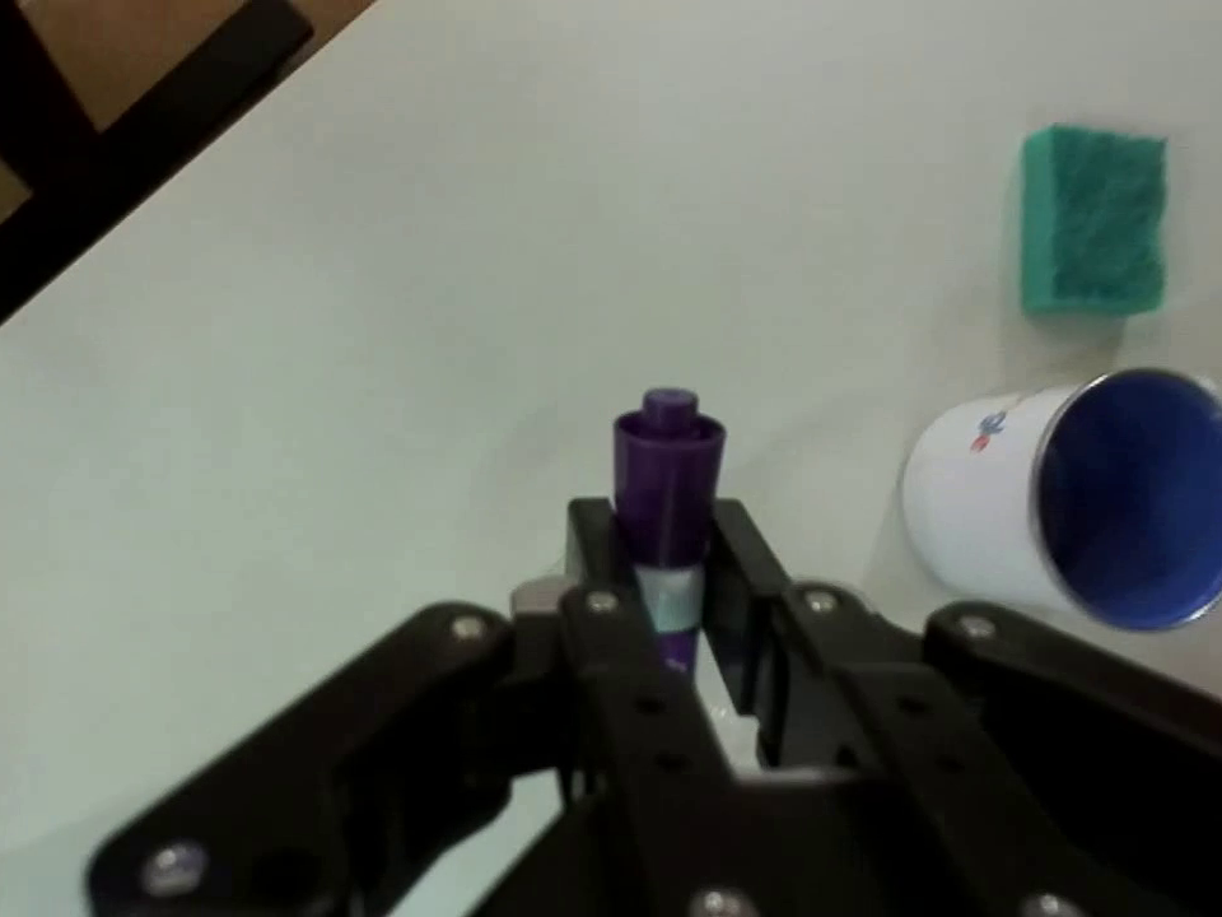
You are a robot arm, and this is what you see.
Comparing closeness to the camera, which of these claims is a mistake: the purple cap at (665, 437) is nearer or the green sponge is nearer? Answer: the green sponge is nearer
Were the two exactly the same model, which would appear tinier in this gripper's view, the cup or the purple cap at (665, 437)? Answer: the cup
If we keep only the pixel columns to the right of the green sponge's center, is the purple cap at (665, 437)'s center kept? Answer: no
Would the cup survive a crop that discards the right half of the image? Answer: no
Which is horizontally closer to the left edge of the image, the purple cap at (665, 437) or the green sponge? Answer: the purple cap
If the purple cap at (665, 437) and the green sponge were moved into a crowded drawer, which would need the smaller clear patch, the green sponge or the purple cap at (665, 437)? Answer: the purple cap
